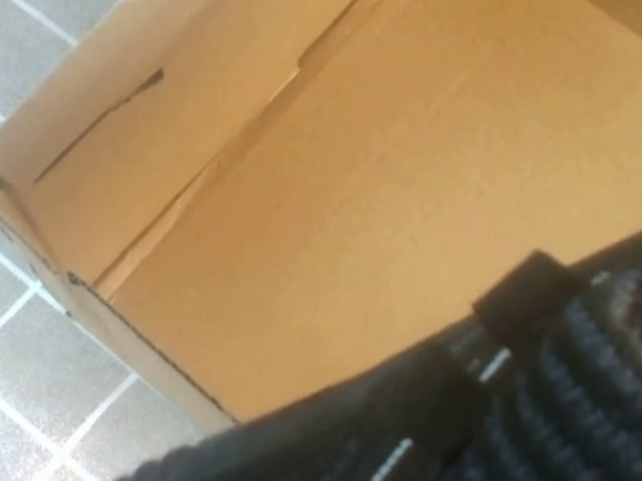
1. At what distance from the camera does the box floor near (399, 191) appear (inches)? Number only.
16
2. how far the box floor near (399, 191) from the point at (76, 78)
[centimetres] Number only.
15
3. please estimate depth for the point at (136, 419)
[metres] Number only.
0.38
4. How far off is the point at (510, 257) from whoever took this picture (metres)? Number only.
0.40
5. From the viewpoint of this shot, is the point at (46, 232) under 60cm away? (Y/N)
Y
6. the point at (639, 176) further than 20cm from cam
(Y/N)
Y
